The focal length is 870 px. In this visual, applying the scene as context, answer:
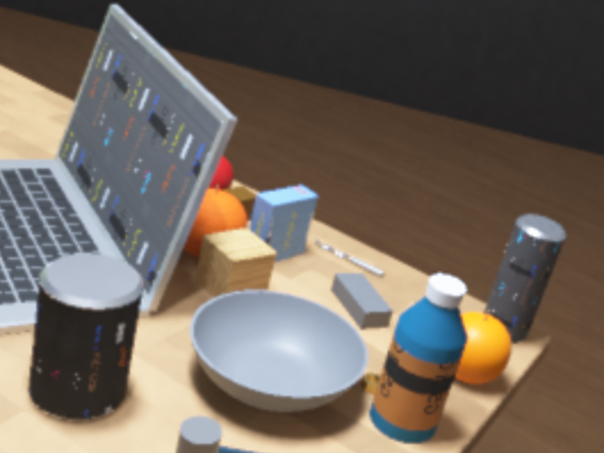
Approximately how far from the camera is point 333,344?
31.47 inches

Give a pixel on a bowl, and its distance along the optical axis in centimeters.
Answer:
[276, 349], 80.9 centimeters

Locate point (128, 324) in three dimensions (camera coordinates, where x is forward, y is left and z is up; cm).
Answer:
(65.9, 12.8, -7.3)

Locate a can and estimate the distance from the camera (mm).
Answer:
(525, 274), 873 mm

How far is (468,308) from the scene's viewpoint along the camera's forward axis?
0.964 metres

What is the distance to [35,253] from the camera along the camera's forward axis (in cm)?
85.6

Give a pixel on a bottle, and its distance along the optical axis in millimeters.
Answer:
[420, 365], 699 millimeters

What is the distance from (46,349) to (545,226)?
19.53 inches

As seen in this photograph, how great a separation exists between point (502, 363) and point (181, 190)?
1.113 ft

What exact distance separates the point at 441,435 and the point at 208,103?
1.179 ft

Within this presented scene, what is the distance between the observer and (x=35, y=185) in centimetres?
97.9

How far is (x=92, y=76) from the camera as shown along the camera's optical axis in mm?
999

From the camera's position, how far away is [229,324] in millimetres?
798

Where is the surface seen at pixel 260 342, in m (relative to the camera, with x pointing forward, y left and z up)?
(0.808, 0.037, -0.107)

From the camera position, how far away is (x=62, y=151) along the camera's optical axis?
40.67 inches

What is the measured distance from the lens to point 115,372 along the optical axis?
67.2cm
